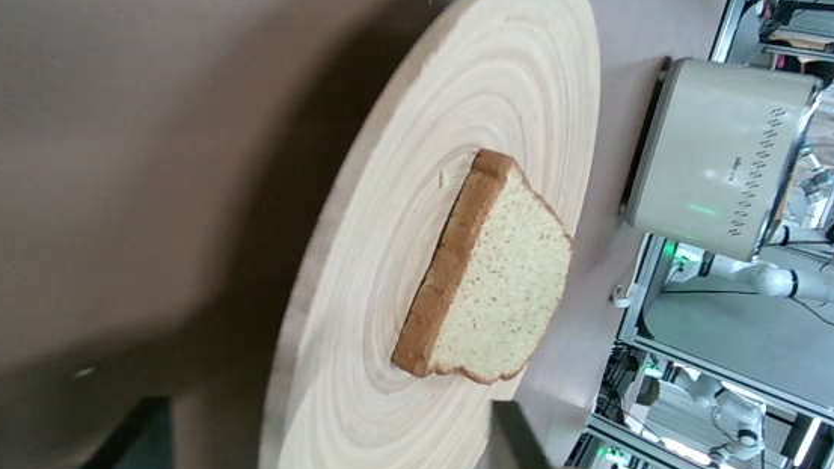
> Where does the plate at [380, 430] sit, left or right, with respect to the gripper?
right
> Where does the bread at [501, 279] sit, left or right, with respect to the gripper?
right
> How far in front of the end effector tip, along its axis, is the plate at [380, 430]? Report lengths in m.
0.120 m
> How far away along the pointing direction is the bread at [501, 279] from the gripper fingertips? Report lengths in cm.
14.4 cm
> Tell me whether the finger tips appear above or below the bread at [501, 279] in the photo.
below
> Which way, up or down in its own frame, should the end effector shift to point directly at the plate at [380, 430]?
down
